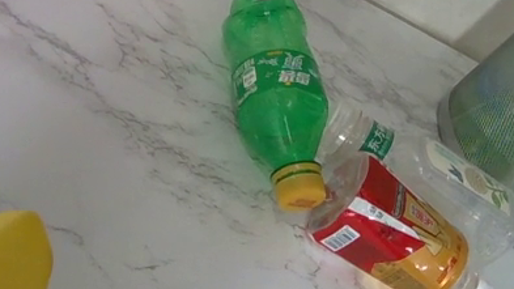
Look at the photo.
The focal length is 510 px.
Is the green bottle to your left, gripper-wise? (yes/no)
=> yes
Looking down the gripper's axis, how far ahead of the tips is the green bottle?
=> Around 0.204 m to go.
